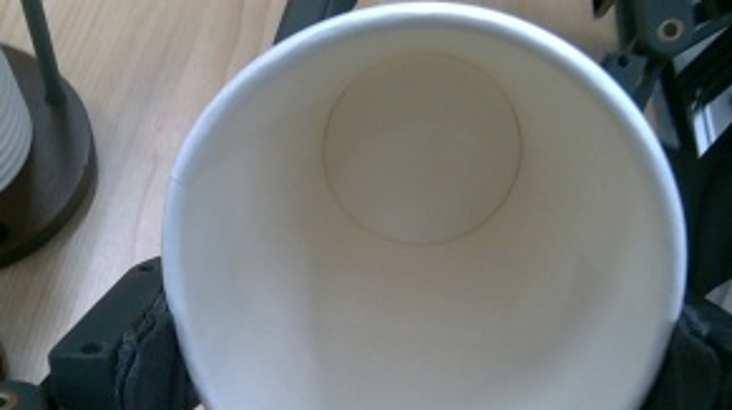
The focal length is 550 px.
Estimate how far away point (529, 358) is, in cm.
9.4
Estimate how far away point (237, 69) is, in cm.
26.5
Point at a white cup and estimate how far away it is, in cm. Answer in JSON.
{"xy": [423, 242], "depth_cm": 13.4}
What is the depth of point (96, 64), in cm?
24.9
